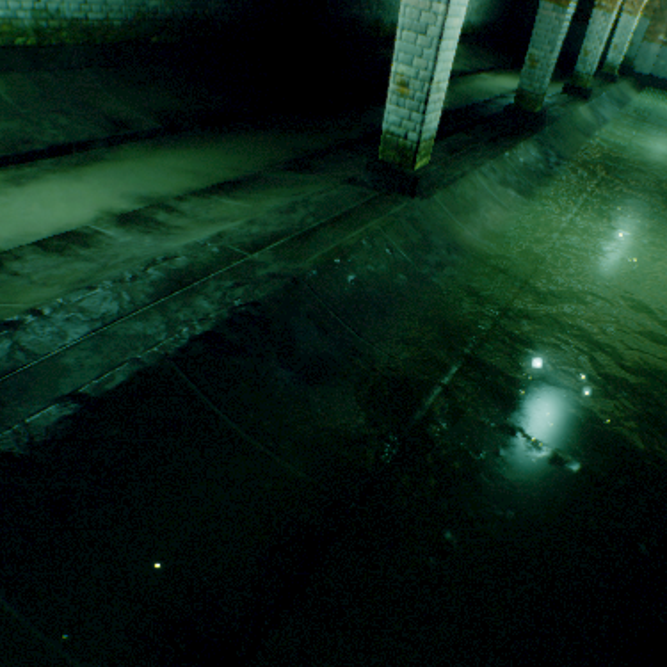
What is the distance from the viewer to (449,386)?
12.9 feet

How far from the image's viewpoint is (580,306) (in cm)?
539

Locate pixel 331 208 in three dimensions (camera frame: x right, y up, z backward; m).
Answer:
(0.02, 1.13, -5.26)

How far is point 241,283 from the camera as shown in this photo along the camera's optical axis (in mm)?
3954

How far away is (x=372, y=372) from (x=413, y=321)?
2.59 ft

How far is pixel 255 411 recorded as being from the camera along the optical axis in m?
3.29

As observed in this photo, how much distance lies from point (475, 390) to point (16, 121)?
19.2ft

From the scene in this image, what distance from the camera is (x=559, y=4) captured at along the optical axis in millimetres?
8619

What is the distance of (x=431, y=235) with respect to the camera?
552 centimetres

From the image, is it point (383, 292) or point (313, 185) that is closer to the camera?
point (383, 292)

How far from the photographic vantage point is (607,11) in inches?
484

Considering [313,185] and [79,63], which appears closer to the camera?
[313,185]

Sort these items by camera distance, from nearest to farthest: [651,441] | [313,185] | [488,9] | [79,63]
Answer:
[651,441] < [313,185] < [79,63] < [488,9]

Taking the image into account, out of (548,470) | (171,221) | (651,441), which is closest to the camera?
(548,470)

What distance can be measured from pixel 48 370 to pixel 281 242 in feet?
6.70

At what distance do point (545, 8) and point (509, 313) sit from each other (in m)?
6.38

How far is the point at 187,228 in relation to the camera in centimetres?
517

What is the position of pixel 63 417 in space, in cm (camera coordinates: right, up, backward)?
(-120, -39, -277)

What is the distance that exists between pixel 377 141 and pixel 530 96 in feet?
9.86

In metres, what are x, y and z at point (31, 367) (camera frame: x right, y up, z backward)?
(-1.46, -0.17, -3.02)

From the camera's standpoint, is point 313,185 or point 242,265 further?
point 313,185

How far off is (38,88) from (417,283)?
5.38 meters

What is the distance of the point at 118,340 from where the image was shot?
328 cm
